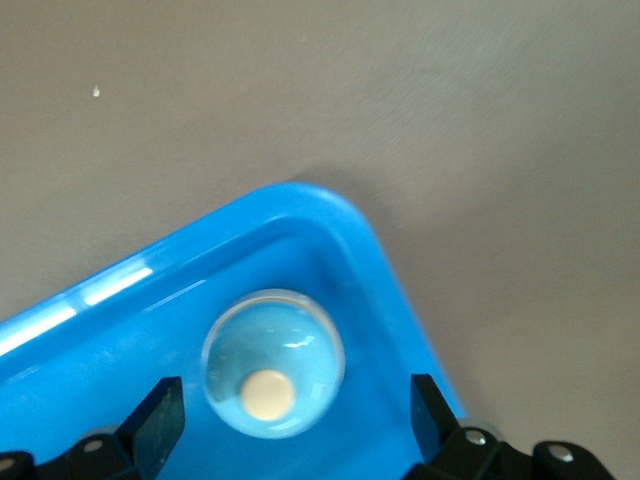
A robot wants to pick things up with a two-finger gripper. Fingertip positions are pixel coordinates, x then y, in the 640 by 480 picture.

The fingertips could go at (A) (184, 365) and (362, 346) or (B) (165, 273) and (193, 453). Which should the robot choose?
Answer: A

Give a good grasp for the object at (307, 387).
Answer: [[181, 346], [363, 366]]

